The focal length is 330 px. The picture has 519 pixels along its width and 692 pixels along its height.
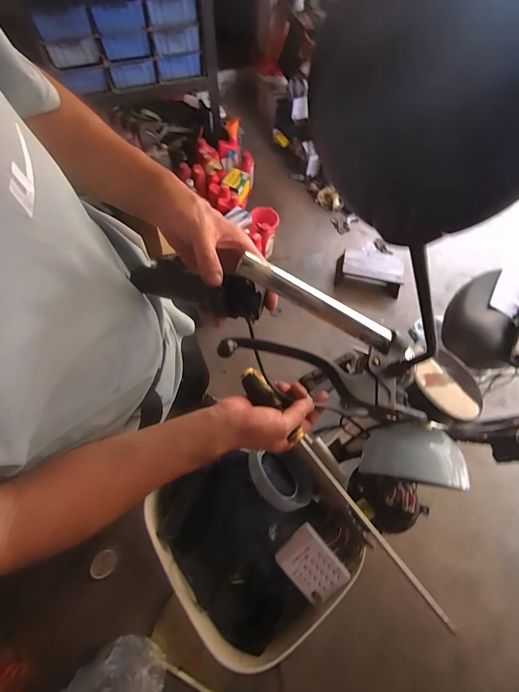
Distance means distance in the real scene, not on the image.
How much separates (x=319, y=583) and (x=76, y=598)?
111.4cm

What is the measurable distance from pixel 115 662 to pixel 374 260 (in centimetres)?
193.9

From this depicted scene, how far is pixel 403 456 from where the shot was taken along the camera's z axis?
421 mm

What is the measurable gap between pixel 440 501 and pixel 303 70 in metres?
2.594

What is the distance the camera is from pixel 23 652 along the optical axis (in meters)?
1.089

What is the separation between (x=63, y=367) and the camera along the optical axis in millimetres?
291

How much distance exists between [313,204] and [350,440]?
5.907 feet

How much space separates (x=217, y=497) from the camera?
22.30 inches

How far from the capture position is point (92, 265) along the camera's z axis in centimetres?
28.8

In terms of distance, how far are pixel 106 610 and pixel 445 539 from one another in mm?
1283

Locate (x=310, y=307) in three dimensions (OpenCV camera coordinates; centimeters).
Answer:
(4.9, -3.8, 31.7)

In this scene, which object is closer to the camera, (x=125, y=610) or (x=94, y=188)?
(x=94, y=188)

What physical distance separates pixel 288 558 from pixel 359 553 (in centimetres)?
12.0

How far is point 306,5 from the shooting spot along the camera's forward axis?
6.401 ft

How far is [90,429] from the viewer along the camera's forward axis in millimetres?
373

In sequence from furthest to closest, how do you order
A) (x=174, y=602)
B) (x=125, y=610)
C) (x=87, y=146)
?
(x=174, y=602)
(x=125, y=610)
(x=87, y=146)

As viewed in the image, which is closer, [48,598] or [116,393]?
[116,393]

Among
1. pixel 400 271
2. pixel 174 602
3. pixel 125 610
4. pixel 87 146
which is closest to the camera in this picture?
pixel 87 146

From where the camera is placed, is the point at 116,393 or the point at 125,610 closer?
the point at 116,393

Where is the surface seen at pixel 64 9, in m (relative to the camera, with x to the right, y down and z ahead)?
(-0.768, -1.325, 1.292)

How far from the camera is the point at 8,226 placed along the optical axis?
200mm

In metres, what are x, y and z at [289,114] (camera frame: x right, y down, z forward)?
(0.184, -1.441, 2.039)

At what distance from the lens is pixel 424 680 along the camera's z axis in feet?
3.904
